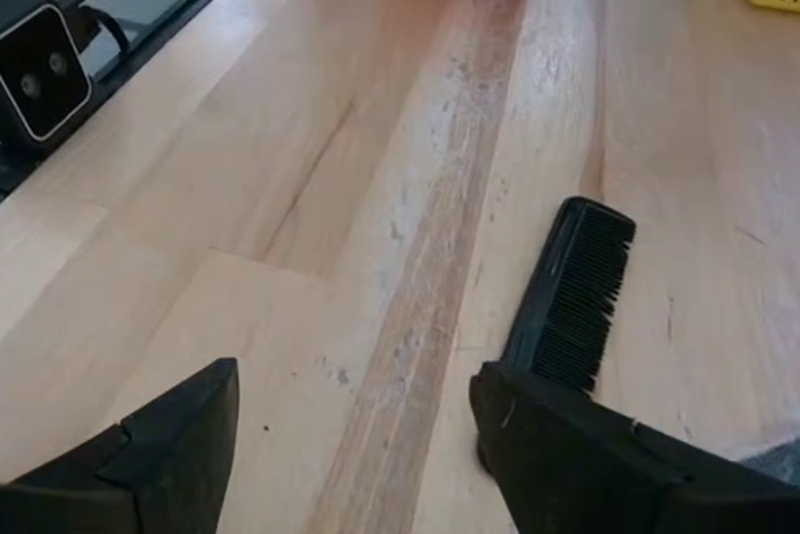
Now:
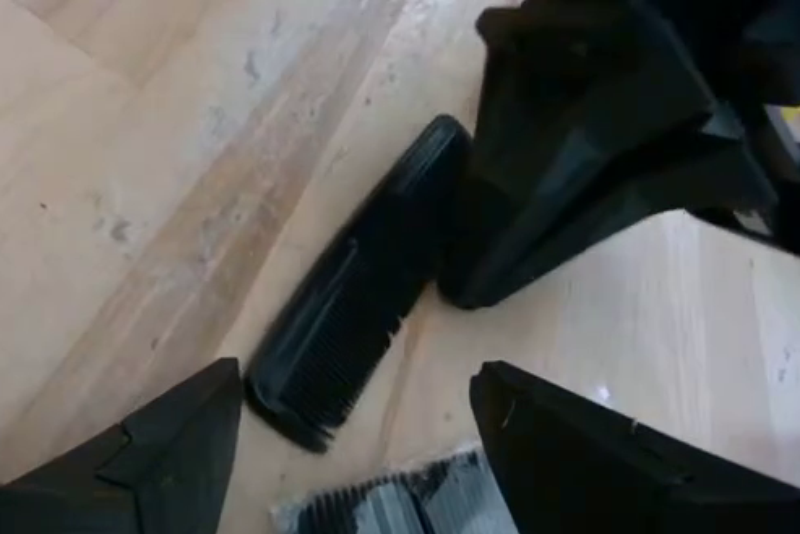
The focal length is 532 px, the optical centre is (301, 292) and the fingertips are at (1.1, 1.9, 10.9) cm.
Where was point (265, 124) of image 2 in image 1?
[417, 267]
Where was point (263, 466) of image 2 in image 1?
[492, 518]
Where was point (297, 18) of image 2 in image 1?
[418, 184]
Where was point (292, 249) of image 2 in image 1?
[466, 351]
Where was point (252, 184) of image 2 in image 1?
[420, 314]
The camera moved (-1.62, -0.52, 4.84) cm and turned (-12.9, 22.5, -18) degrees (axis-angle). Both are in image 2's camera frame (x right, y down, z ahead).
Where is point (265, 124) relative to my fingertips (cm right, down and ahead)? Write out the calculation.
In image 1: (417, 267)
Lens distortion: small
Without the rotation = (417, 267) rotated by (12.9, -22.5, 18) degrees = (230, 150)
Disparity in x = 230 - 265 = -35 px
Pixels from centre = 230 - 301 = -71 px
Depth = (focal length × move right - pixels from centre × move ahead) / disparity = (532 × (-1.62) - (-71) × 4.84) / (-35) = (-861.84 - (-343.64)) / (-35) = -518.2 / (-35) = 14.8 cm
Right of the camera = (x - centre x) × depth / focal length = (265 - 301) × 14.8 / 532 = -1.0 cm
Down from the camera = (y - centre y) × depth / focal length = (124 - 292) × 14.8 / 532 = -4.7 cm
Offset = (right, down, depth) - fingertips = (-1.0, -4.7, 14.8) - (1.1, 1.9, 10.9) = (-2.1, -6.6, 3.9) cm
If I closed now, would that point be between the fingertips? no
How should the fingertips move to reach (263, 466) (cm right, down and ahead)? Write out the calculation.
In image 1: (492, 518)
Lens distortion: small
Without the rotation = (492, 518) rotated by (12.9, -22.5, 18) degrees = (220, 393)
Disparity in y = 393 - 466 = -73 px
Pixels from centre = 393 - 292 = 101 px
Depth = (focal length × move down - pixels from centre × move ahead) / disparity = (532 × (-0.52) - 101 × 4.84) / (-73) = (-276.64 - 488.84) / (-73) = -765.48 / (-73) = 10.5 cm
Right of the camera = (x - centre x) × depth / focal length = (263 - 301) × 10.5 / 532 = -0.8 cm
Down from the camera = (y - centre y) × depth / focal length = (466 - 292) × 10.5 / 532 = 3.4 cm
Offset = (right, down, depth) - fingertips = (-0.8, 3.4, 10.5) - (1.1, 1.9, 10.9) = (-1.9, 1.5, -0.4) cm
If I closed now, would that point be between the fingertips? maybe
